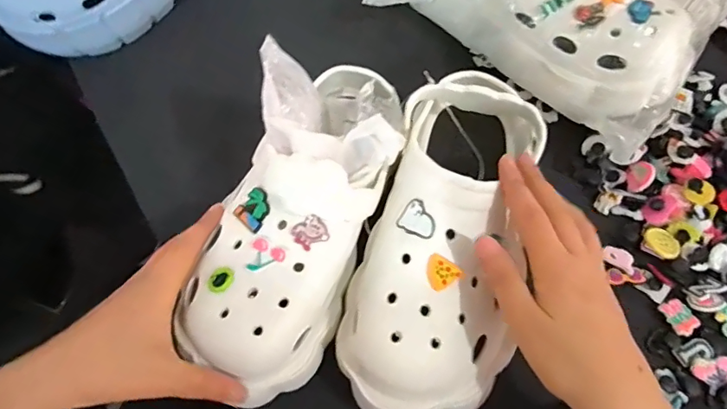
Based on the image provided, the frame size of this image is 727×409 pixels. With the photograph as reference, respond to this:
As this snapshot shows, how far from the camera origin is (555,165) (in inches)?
18.45

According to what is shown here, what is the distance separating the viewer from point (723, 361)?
378 mm

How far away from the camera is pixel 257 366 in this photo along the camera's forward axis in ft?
1.033

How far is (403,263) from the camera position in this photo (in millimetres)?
327

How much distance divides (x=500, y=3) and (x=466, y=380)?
0.327 metres

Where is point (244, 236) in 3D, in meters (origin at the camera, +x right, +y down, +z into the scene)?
(-0.083, 0.022, 0.340)

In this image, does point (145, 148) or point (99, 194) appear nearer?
point (145, 148)

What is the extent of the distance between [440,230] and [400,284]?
4.5 cm

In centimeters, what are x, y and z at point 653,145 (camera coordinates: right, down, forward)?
(26.2, -5.3, 44.8)

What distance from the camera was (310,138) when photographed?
316mm

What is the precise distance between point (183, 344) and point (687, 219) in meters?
0.420

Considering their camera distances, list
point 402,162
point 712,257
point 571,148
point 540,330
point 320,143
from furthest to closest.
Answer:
point 571,148 → point 712,257 → point 402,162 → point 320,143 → point 540,330

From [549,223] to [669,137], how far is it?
243mm

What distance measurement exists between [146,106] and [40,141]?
1.493 ft

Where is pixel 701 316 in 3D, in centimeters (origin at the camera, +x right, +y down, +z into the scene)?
(26.7, 8.9, 39.3)

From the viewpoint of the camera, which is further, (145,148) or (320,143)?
(145,148)

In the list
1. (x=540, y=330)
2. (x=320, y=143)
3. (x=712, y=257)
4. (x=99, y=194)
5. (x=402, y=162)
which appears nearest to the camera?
(x=540, y=330)

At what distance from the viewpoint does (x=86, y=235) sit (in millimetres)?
823

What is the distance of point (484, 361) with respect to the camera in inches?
13.12

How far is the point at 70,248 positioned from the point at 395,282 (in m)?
0.706

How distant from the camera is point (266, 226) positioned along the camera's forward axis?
0.338 meters

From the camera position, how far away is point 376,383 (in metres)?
0.318

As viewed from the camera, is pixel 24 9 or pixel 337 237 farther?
pixel 24 9
